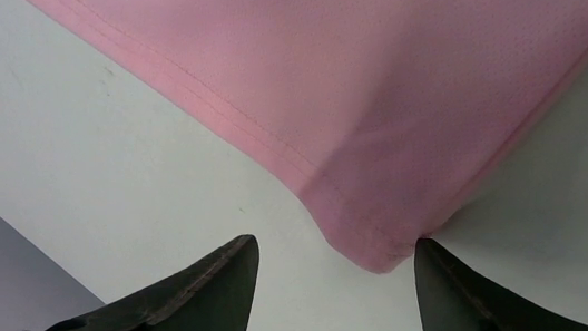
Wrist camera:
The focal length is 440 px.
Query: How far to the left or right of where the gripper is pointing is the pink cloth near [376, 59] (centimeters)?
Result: right by 1.3 centimeters
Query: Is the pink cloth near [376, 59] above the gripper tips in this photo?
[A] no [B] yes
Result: B
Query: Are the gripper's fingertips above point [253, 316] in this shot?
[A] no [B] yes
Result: B
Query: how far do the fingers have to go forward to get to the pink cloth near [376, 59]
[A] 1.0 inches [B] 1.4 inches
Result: A
